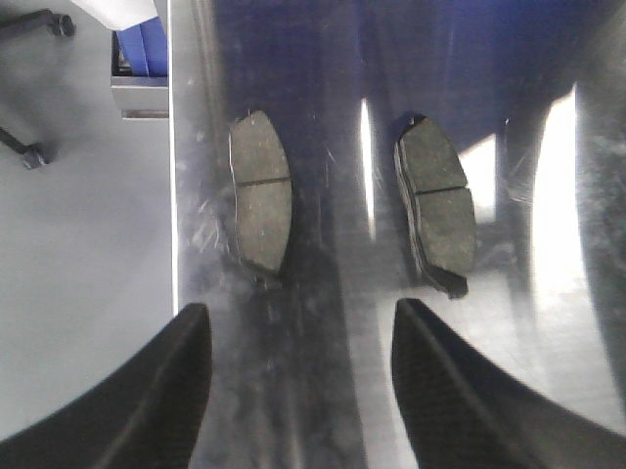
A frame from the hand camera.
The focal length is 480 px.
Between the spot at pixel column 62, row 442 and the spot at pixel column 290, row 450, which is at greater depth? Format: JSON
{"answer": "spot at pixel column 290, row 450"}

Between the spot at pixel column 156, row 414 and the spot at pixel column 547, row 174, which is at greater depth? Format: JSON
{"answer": "spot at pixel column 547, row 174"}

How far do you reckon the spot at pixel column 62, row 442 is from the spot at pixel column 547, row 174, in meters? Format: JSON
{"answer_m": 0.314}

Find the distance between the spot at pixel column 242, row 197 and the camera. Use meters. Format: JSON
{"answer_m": 0.283}

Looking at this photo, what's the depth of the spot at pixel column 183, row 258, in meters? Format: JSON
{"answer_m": 0.280}

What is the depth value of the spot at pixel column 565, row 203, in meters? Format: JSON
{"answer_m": 0.303}

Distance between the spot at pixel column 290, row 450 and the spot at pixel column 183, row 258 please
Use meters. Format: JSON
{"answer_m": 0.118}

